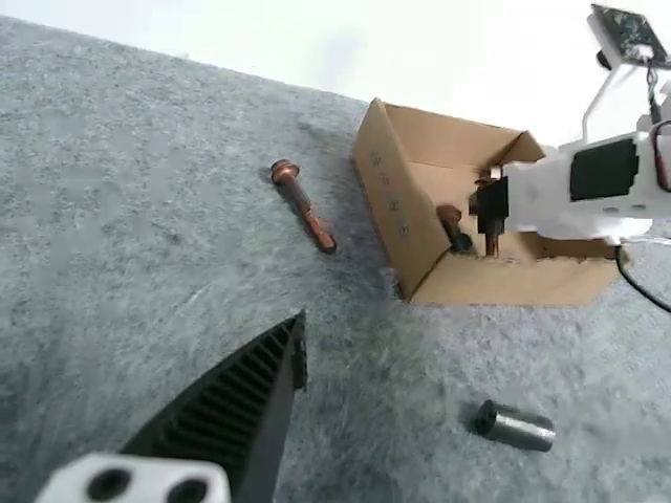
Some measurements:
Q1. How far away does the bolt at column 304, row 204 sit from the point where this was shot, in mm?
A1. Around 306 millimeters.

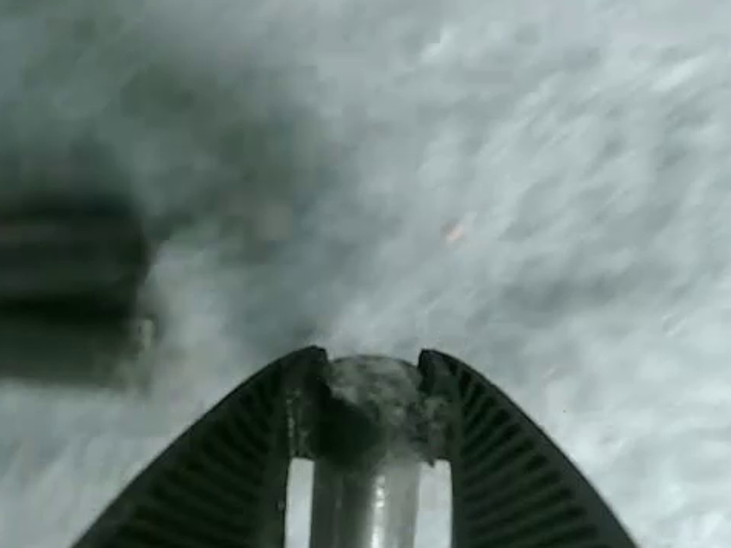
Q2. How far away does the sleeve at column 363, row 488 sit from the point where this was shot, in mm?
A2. Around 109 millimeters.

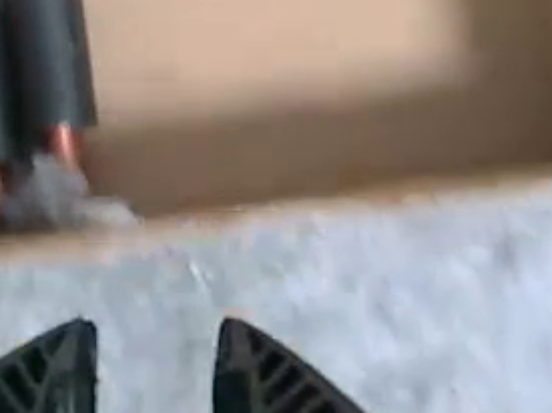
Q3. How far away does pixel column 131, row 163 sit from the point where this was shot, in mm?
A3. Around 216 millimeters.

